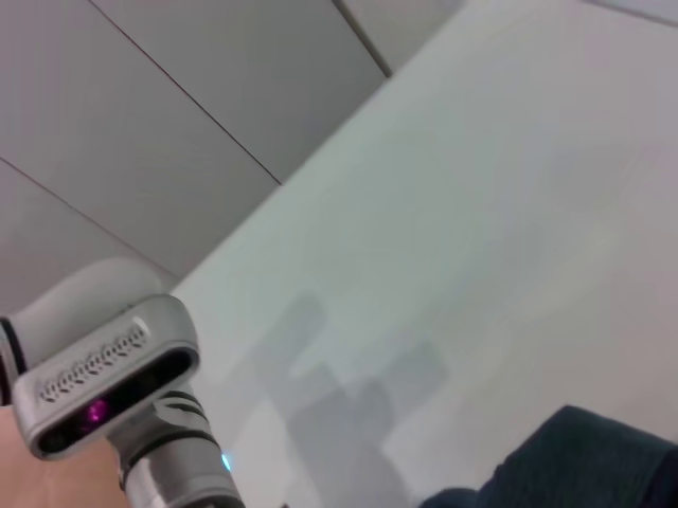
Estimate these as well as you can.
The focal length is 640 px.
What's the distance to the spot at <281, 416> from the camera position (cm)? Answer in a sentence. The depth is 56.2 cm.
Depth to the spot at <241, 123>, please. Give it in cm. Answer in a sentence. It's about 135.6 cm away.
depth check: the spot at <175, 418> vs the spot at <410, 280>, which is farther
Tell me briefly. Farther: the spot at <410, 280>
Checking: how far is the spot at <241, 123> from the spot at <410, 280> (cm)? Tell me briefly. 89.2 cm
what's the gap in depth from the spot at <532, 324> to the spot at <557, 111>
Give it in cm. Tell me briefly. Just about 9.9 cm.
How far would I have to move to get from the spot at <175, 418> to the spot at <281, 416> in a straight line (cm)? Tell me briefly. About 21.0 cm apart.
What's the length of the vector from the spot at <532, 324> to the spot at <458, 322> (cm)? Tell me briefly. About 6.1 cm.
